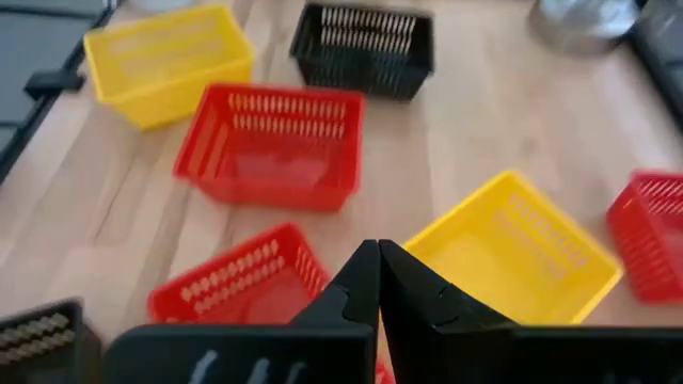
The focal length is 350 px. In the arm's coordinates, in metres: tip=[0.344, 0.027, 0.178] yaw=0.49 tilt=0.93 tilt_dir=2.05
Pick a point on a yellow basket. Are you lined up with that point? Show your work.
Yellow basket: at (504, 246)
Where the gripper would land if it went straight down: (353, 350)
Offset right in the image ≈ 0.141 m
Offset up in the image ≈ 0.090 m
Image right, in the arm's axes = (cos(yaw), sin(yaw)) = (cos(0.49), sin(0.49)) = (0.882, 0.471)
Image up, in the arm's axes = (-sin(yaw), cos(yaw)) = (-0.471, 0.882)
Move = offset right × image right + offset up × image up = 0.141 × (0.882, 0.471) + 0.090 × (-0.471, 0.882) = (0.082, 0.146) m
Goal = tip + move = (0.344, 0.027) + (0.082, 0.146) = (0.426, 0.173) m
Length of the move = √(0.082² + 0.146²) = 0.167 m
Lined up (within 0.02 m)? 0.167 ≥ 0.02, so no
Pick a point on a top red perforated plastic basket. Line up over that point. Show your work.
Top red perforated plastic basket: at (271, 149)
Where the gripper would land if it went straight down: (353, 350)
Offset right in the image ≈ -0.082 m
Offset up in the image ≈ 0.192 m
Image right, in the arm's axes = (cos(yaw), sin(yaw)) = (cos(0.49), sin(0.49)) = (0.882, 0.471)
Image up, in the arm's axes = (-sin(yaw), cos(yaw)) = (-0.471, 0.882)
Move = offset right × image right + offset up × image up = -0.082 × (0.882, 0.471) + 0.192 × (-0.471, 0.882) = (-0.163, 0.131) m
Goal = tip + move = (0.344, 0.027) + (-0.163, 0.131) = (0.181, 0.158) m
Length of the move = √((-0.163)² + 0.131²) = 0.209 m
Already lined up (within 0.02 m)? 0.209 ≥ 0.02, so no
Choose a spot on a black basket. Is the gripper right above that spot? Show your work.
Black basket: at (361, 49)
Where the gripper would land if it went straight down: (353, 350)
Offset right in the image ≈ 0.015 m
Offset up in the image ≈ 0.353 m
Image right, in the arm's axes = (cos(yaw), sin(yaw)) = (cos(0.49), sin(0.49)) = (0.882, 0.471)
Image up, in the arm's axes = (-sin(yaw), cos(yaw)) = (-0.471, 0.882)
Move = offset right × image right + offset up × image up = 0.015 × (0.882, 0.471) + 0.353 × (-0.471, 0.882) = (-0.153, 0.318) m
Goal = tip + move = (0.344, 0.027) + (-0.153, 0.318) = (0.191, 0.345) m
Length of the move = √((-0.153)² + 0.318²) = 0.353 m
Lined up (within 0.02 m)? 0.353 ≥ 0.02, so no
